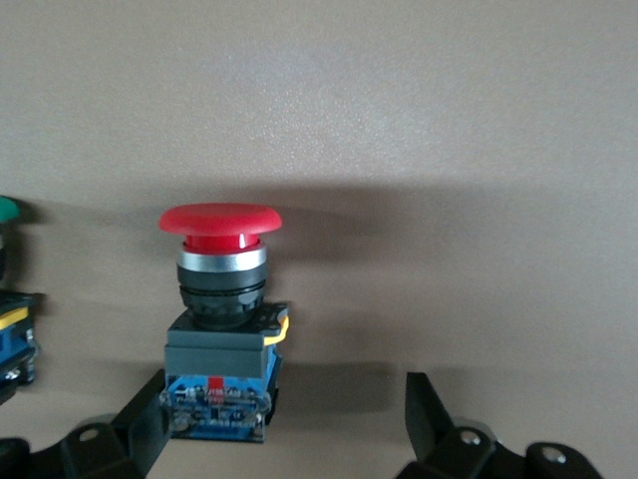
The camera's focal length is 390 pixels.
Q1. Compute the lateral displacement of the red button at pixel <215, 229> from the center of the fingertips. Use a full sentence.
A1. With respect to the gripper tips, the lateral displacement of the red button at pixel <215, 229> is 2.1 cm left.

